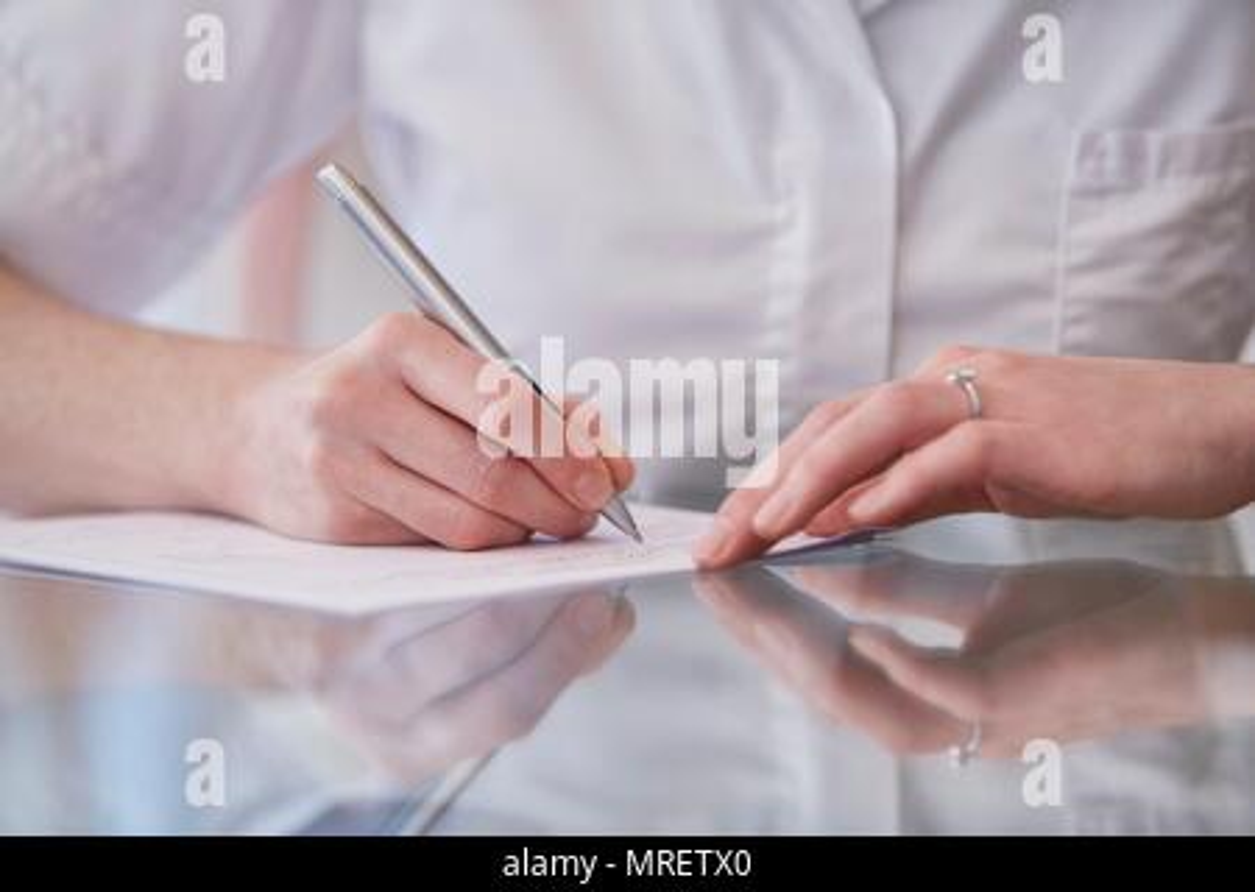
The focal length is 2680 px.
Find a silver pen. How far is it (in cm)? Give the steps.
Location: (436, 294)
Opposite edges: (327, 165), (640, 539)
Span in the image = √((640 − 327)² + (539 − 165)²) = 488 px
True span ≈ 13.0 cm
Depth = focal length × true span / span in the image = 2680 × 13.0 / 488 = 71.4 cm
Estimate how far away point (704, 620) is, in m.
0.659
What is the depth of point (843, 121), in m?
0.869
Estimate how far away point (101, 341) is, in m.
0.840
